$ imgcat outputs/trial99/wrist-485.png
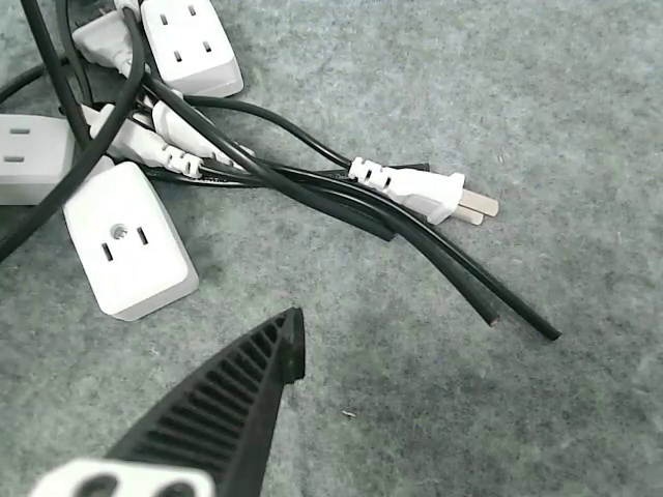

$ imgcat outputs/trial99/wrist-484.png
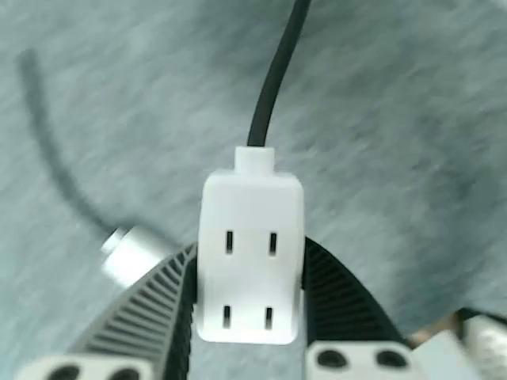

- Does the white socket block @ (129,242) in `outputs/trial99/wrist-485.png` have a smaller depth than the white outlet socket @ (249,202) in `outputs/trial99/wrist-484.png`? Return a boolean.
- false
